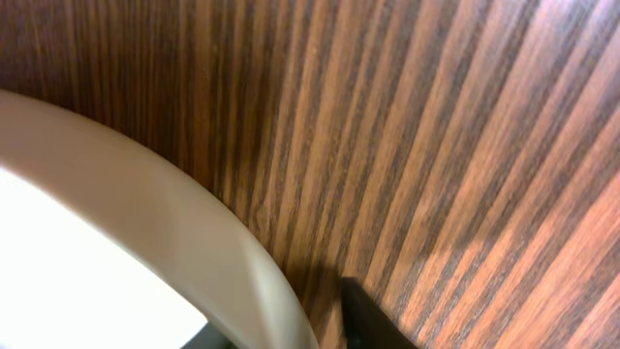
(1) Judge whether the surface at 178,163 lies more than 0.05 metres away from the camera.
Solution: Yes.
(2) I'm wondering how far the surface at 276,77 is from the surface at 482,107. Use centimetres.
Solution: 5.1 centimetres.
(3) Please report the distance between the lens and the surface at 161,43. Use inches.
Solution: 3.2 inches.
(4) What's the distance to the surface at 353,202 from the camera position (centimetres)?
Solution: 9.1 centimetres.
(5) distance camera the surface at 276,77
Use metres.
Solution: 0.080 metres.
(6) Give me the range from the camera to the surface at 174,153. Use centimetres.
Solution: 9.4 centimetres.
